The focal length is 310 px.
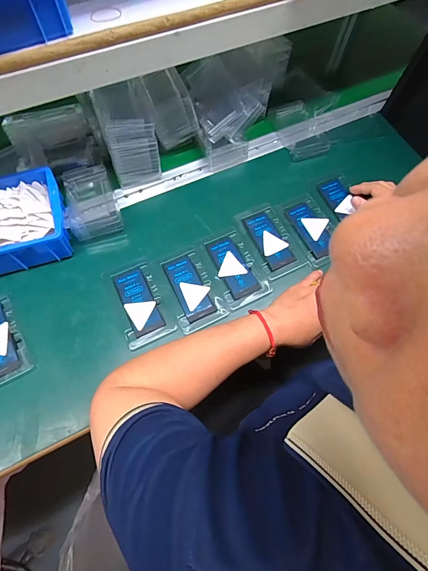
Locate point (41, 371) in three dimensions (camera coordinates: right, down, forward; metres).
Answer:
(-0.234, 0.117, 0.421)

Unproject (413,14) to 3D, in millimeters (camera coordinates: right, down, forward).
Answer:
(512, -697, 795)

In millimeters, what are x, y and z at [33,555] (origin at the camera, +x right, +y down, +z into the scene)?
(-496, 743, 851)

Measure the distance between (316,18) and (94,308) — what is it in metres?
0.52

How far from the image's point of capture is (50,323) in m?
0.44

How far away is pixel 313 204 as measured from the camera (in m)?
0.53

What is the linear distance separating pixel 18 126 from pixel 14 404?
0.42m

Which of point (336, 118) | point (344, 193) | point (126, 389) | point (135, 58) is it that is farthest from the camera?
point (336, 118)

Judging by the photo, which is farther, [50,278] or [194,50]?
[50,278]

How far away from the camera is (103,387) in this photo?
343 millimetres

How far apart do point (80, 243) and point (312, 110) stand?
508 millimetres

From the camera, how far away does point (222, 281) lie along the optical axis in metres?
0.47

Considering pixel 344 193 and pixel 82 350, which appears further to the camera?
pixel 344 193

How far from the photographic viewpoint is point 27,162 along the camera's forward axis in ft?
1.74

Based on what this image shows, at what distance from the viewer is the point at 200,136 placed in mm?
549

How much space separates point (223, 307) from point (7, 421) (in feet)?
1.04

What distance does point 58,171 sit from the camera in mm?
508

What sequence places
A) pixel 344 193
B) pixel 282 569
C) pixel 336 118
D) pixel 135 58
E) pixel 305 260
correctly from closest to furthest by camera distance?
pixel 282 569 → pixel 135 58 → pixel 305 260 → pixel 344 193 → pixel 336 118

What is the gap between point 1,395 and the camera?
0.40m

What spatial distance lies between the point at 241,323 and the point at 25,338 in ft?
0.99

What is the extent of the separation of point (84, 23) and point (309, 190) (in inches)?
15.46

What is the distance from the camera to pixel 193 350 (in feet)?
1.24

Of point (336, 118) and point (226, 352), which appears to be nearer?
point (226, 352)
